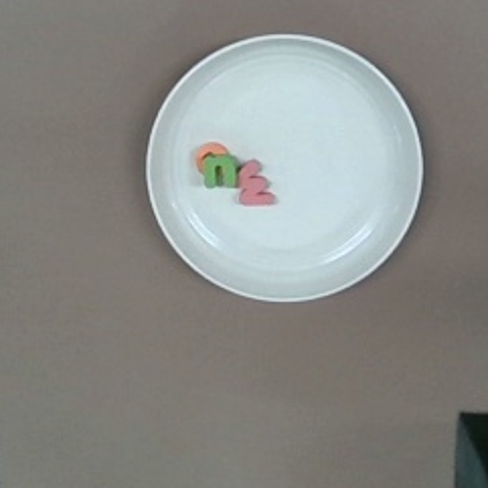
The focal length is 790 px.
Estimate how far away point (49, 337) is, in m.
0.62
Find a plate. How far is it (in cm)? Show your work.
Location: (294, 102)
Edges: (146, 168), (422, 168)
Apparent span = 422 - 146 = 276 px
Physical span ≈ 20.0 cm
Depth = focal length × physical span / apparent span = 790 × 20.0 / 276 = 57.2 cm
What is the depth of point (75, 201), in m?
0.60
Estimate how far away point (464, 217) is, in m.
0.60
